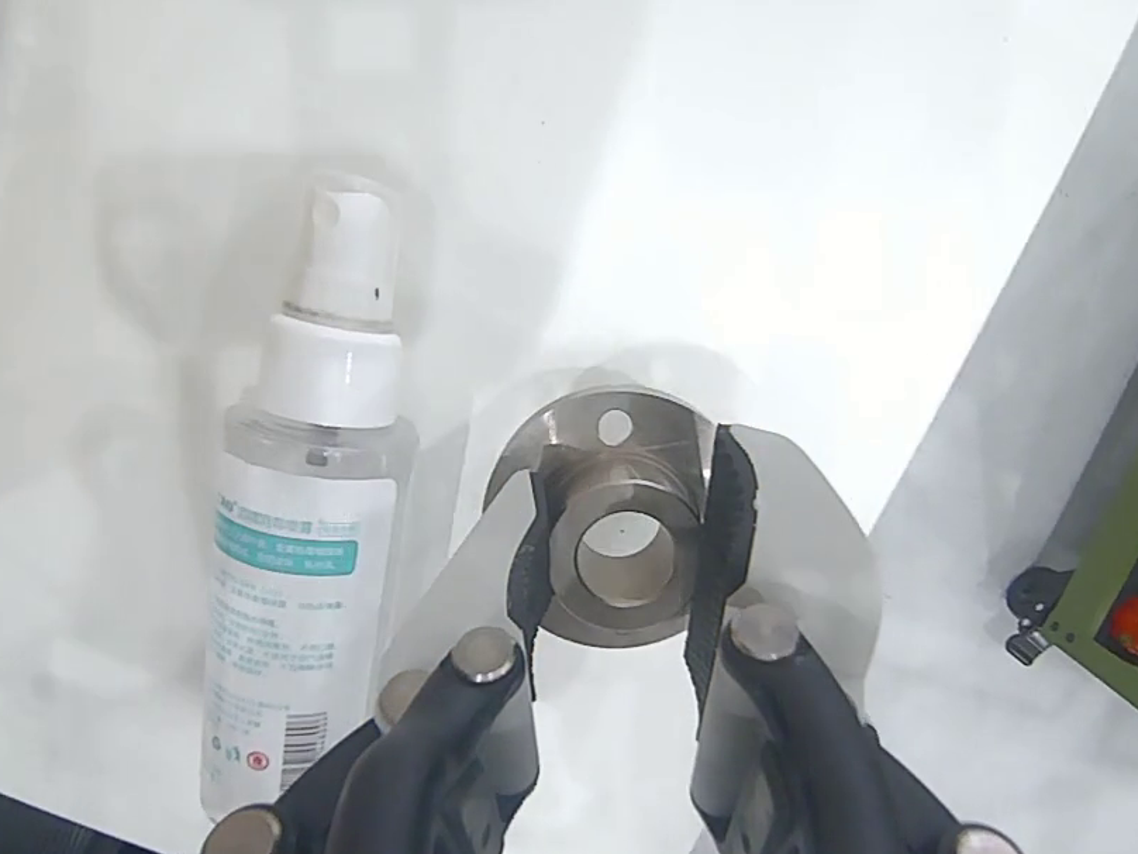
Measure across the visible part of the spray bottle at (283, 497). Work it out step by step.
Real size ≈ 3.4 cm
Edges: (219, 486), (394, 517)
Size in the image = √((394 - 219)² + (517 - 486)²) = 178 px
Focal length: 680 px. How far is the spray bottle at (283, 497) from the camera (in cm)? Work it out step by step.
Depth = focal length × real size / size in the image = 680 × 3.4 / 178 = 13.0 cm
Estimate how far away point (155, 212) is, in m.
0.147
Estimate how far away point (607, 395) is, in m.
0.128
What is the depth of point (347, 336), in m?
0.132
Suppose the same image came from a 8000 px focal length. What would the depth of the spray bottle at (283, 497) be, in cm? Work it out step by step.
Depth = focal length × real size / size in the image = 8000 × 3.4 / 178 = 152.8 cm
